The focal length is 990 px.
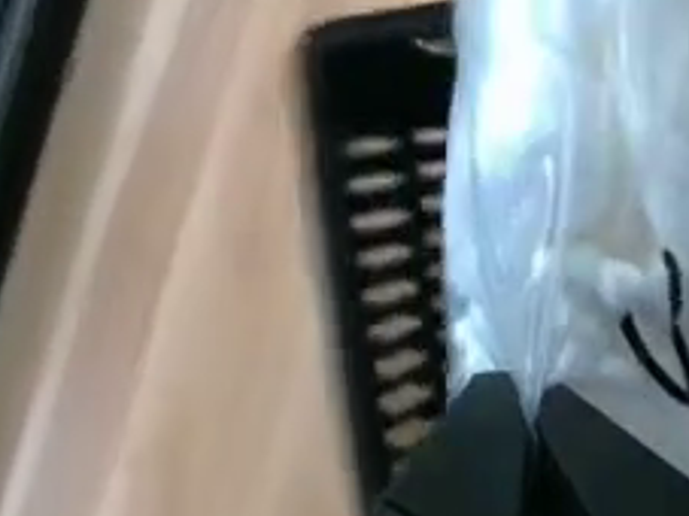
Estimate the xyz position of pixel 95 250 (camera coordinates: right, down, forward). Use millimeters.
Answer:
(-68, -2, 278)

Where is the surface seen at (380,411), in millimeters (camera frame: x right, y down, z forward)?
(7, 28, 182)

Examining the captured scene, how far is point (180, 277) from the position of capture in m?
0.264

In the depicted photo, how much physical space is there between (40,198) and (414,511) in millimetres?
235

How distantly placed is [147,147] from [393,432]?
4.98 inches

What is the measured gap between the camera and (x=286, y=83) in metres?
0.255

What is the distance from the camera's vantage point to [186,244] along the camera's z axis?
26.4 cm

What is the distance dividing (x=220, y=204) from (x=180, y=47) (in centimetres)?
4.6

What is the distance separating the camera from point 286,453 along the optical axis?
0.246 meters

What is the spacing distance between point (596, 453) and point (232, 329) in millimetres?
179

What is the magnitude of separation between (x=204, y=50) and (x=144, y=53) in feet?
0.065

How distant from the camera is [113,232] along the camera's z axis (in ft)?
0.902

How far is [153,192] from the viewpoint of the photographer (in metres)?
0.270

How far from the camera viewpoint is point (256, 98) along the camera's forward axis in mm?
258

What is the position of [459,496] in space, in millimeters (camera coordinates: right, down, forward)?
(9, 19, 76)

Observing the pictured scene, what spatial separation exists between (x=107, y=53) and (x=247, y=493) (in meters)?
0.128

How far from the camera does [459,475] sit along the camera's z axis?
8.0cm

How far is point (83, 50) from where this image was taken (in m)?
0.285
